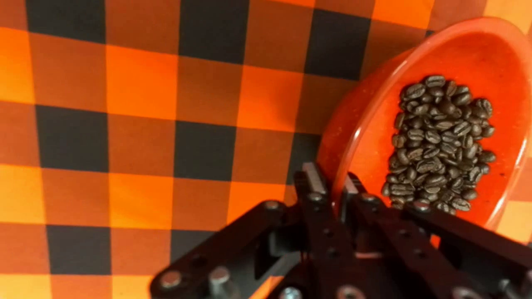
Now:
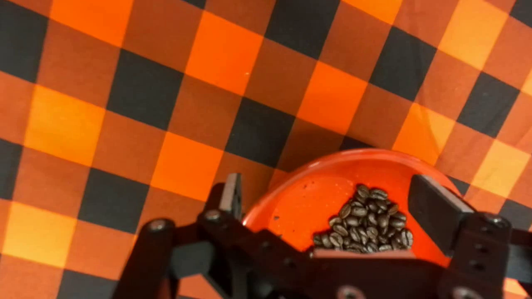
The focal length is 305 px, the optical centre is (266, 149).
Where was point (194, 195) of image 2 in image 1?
[160, 115]
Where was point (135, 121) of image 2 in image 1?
[65, 38]
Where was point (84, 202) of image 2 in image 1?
[41, 147]
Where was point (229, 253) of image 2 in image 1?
on the gripper
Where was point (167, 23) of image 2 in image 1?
out of view
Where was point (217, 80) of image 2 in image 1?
out of view
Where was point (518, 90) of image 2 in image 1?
out of view
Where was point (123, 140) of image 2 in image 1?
[60, 65]
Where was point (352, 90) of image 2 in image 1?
out of view
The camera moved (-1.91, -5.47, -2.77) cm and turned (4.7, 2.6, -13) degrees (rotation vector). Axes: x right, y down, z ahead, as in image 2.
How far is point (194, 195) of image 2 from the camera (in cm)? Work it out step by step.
In image 1: (160, 115)
Lens distortion: small
Corrected for the turn = (160, 115) rotated by (-4.7, -2.6, 13) degrees = (153, 115)
Disparity in y = 115 - 195 = -80 px
Pixels from centre = 115 - 149 = -34 px
Depth = (focal length × move down - pixels from centre × move ahead) / disparity = (305 × (-5.47) - (-34) × (-2.77)) / (-80) = (-1668.35 - 94.18) / (-80) = -1762.53 / (-80) = 22.0 cm
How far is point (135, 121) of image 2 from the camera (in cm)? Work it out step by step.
In image 1: (65, 38)
Lens distortion: small
Corrected for the turn = (65, 38) rotated by (-4.7, -2.6, 13) degrees = (79, 19)
Disparity in y = 19 - 121 = -102 px
Pixels from centre = 19 - 149 = -130 px
Depth = (focal length × move down - pixels from centre × move ahead) / disparity = (305 × (-5.47) - (-130) × (-2.77)) / (-102) = (-1668.35 - 360.1) / (-102) = -2028.45 / (-102) = 19.9 cm
